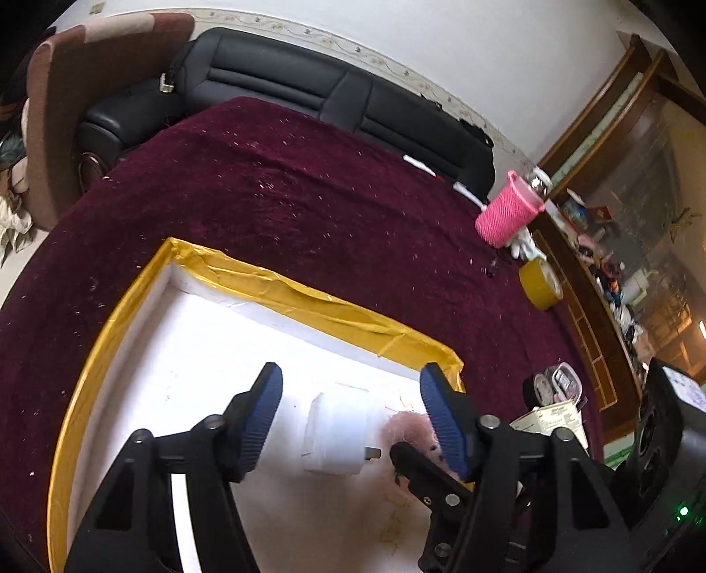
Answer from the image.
Find a white plug adapter. Give the pixel, then the depth in centimeters. Don't guess: give "skip" if it isn't shown.
(x=337, y=437), 13 cm
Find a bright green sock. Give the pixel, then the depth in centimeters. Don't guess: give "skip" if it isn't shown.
skip
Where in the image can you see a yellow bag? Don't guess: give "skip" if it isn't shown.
skip
Give a pixel on the yellow tape roll, and its distance along the optical axis in centimeters. Don't guess: give "skip" if it isn't shown.
(x=539, y=286), 44 cm
